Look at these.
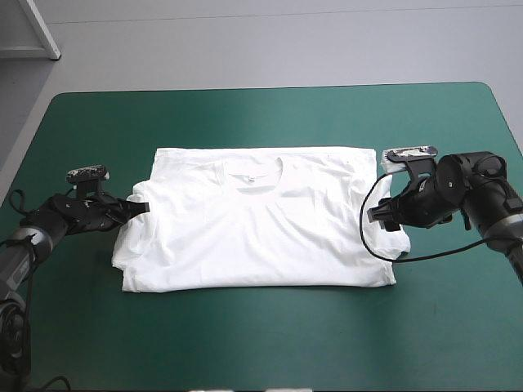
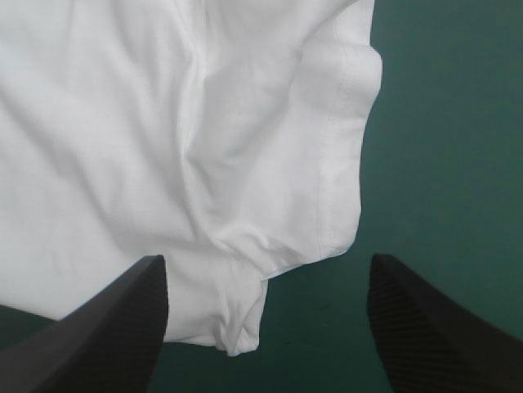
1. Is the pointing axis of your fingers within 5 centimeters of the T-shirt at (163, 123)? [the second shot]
No
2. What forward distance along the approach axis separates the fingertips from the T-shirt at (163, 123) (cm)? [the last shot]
About 12.4 centimeters
